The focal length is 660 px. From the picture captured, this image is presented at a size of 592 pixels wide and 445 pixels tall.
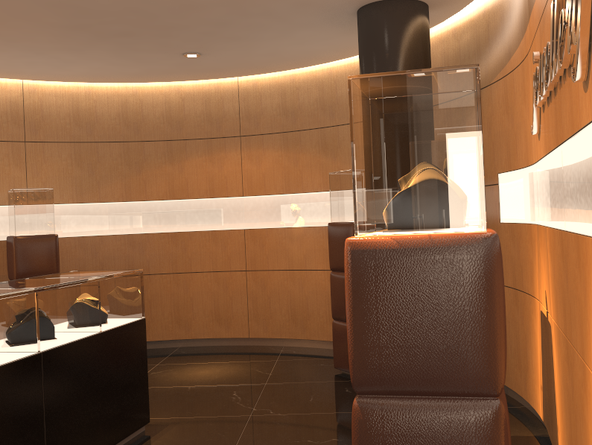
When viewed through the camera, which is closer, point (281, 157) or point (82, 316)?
point (82, 316)

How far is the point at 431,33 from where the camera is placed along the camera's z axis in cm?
639

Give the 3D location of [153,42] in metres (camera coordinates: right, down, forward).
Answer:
(-1.37, -1.74, 6.39)

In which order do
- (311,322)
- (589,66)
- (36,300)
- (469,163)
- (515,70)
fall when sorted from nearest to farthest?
1. (469,163)
2. (589,66)
3. (36,300)
4. (515,70)
5. (311,322)

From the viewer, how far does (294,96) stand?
25.9ft

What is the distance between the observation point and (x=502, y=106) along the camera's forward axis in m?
5.19

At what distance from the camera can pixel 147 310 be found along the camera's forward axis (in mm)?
8328

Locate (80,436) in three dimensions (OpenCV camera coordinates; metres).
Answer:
(-1.35, 1.35, 4.24)

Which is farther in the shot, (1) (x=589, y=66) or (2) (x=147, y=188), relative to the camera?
(2) (x=147, y=188)

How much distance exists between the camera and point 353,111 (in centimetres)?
204

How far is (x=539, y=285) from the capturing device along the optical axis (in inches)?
170

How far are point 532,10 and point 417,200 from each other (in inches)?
101

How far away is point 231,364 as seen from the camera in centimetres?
722

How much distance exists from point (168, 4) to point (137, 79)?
287 cm

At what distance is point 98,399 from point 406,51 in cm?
351

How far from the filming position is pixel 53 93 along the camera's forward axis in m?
8.06

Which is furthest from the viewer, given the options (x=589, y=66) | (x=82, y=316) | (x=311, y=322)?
(x=311, y=322)

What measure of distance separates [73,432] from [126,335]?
2.72ft

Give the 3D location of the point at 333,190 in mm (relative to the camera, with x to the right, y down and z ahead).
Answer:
(379, -319, 6567)

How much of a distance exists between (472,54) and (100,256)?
5.04 meters

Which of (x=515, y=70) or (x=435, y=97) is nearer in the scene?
(x=435, y=97)

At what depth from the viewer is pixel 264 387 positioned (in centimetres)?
619

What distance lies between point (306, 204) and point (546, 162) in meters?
4.37
